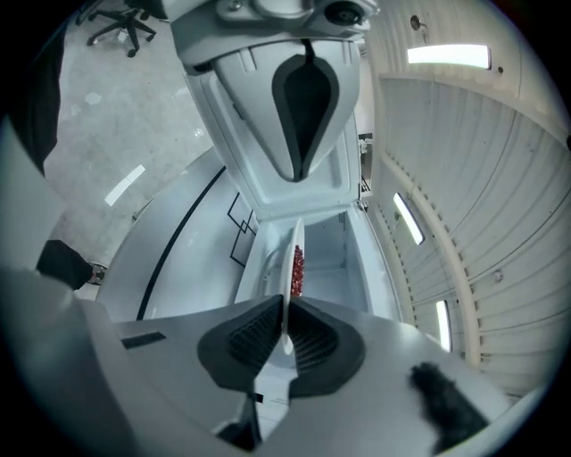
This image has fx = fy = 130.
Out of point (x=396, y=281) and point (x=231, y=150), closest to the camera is point (x=231, y=150).
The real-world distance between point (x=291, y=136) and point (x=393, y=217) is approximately 3803 millimeters.
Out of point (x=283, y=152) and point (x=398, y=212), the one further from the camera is point (x=398, y=212).
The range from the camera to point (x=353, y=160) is 204 millimeters.
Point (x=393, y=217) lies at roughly 2852 millimeters from the camera.
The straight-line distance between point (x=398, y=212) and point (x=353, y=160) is 3309 millimeters.
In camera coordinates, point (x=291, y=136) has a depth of 79 millimeters.
